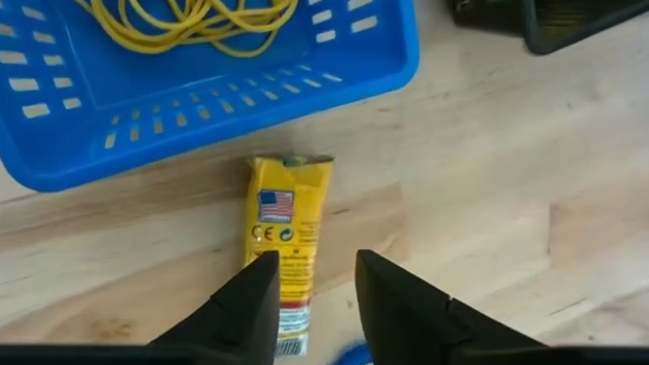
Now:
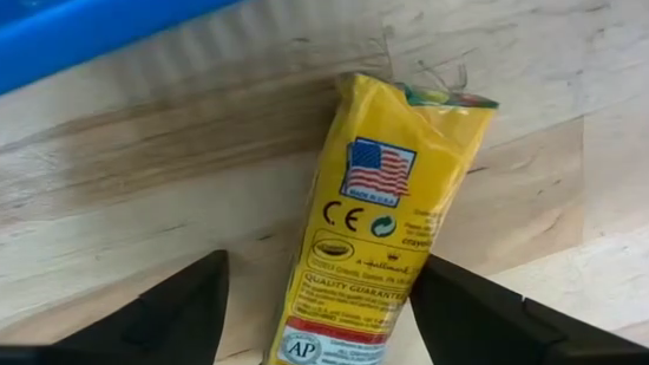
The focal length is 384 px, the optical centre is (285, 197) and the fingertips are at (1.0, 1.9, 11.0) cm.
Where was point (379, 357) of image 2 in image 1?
[306, 317]
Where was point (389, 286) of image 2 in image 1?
[299, 269]
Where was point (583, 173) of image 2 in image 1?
[404, 213]
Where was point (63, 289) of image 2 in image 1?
[75, 286]
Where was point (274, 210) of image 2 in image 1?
[219, 233]
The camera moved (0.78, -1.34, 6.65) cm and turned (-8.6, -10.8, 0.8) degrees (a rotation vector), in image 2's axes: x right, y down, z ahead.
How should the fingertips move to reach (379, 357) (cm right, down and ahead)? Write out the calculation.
Match in image 1: (306, 317)
Lens distortion: small
With the camera's turn undone = (306, 317) rotated by (8.6, 10.8, -0.8) degrees = (380, 258)
Shift in y = 258 - 357 = -99 px
Pixels from centre = 258 - 197 = 61 px
Depth = (focal length * move down - pixels from centre * move ahead) / shift = (384 * (-1.34) - 61 * 6.65) / (-99) = (-514.56 - 405.65) / (-99) = -920.21 / (-99) = 9.3 cm
Right of the camera = (x - centre x) * depth / focal length = (379 - 285) * 9.3 / 384 = 2.3 cm
Down from the camera = (y - centre y) * depth / focal length = (357 - 197) * 9.3 / 384 = 3.9 cm
Offset = (right, down, depth) - fingertips = (2.3, 3.9, 9.3) - (1.0, 1.9, 11.0) = (1.3, 2.0, -1.7) cm
Would the fingertips close on that exact spot? maybe
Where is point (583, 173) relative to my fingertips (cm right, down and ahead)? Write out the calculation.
Match in image 1: (404, 213)
Lens distortion: small
With the camera's turn undone = (404, 213) rotated by (8.6, 10.8, -0.8) degrees = (490, 152)
Shift in x = 490 - 583 = -93 px
Pixels from centre = 490 - 285 = 205 px
Depth = (focal length * move right - pixels from centre * move ahead) / shift = (384 * 0.78 - 205 * 6.65) / (-93) = (299.52 - 1363.25) / (-93) = -1063.73 / (-93) = 11.4 cm
Right of the camera: about 9.0 cm
Down from the camera: about -0.7 cm
Offset = (right, down, depth) - fingertips = (9.0, -0.7, 11.4) - (1.0, 1.9, 11.0) = (8.0, -2.6, 0.4) cm
Would the fingertips close on that exact spot? no
